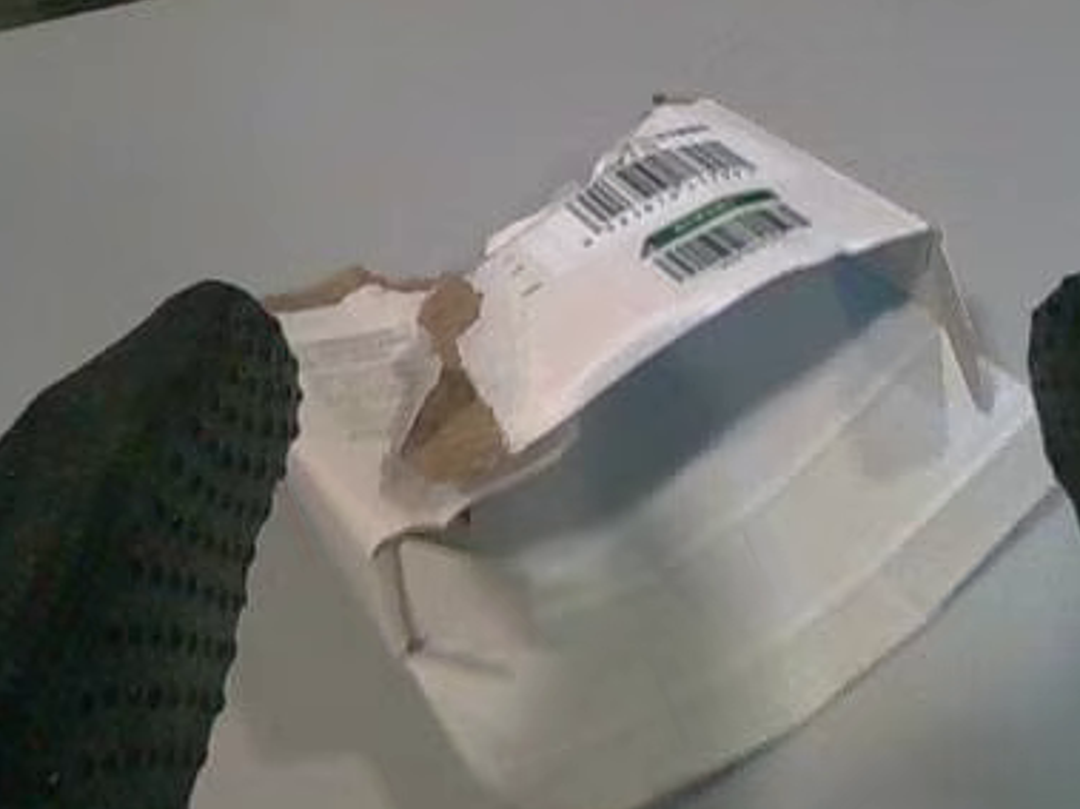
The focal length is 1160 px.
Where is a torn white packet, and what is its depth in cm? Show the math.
Position in the image: (659, 423)
Edge pixels: (371, 611), (953, 280)
Size in the image = sqrt((953 - 371)^2 + (611 - 280)^2) = 670 px
True size: about 10.3 cm
Depth = focal length * true size / size in the image = 1160 * 10.3 / 670 = 17.8 cm
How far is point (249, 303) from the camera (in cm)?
9.5
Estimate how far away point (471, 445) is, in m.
0.161
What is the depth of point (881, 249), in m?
0.177
